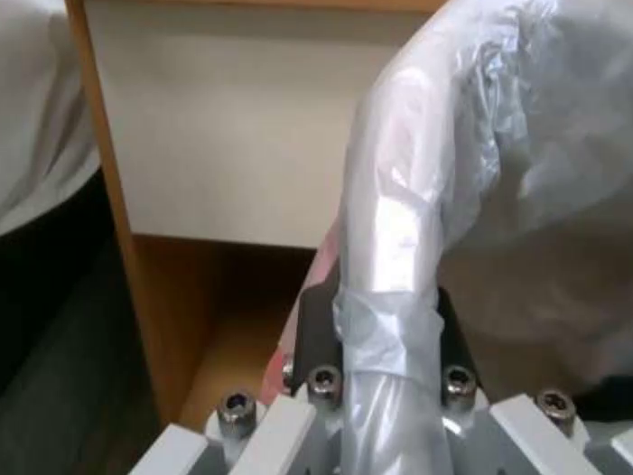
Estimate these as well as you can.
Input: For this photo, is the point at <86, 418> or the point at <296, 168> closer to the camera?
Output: The point at <296, 168>.
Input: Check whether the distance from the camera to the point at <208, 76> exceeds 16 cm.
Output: Yes.
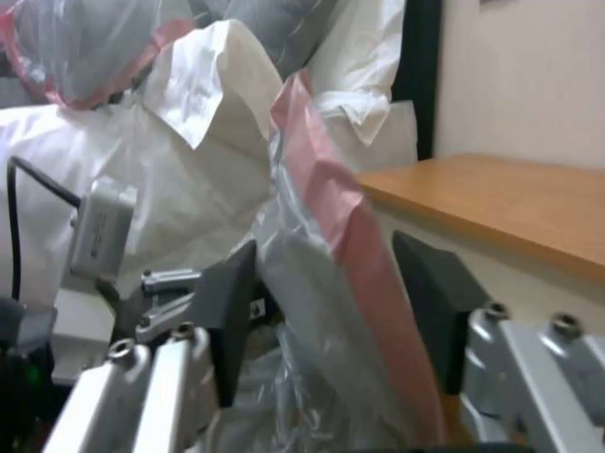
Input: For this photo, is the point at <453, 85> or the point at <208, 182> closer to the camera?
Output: The point at <208, 182>.
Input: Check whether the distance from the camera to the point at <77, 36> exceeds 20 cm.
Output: Yes.
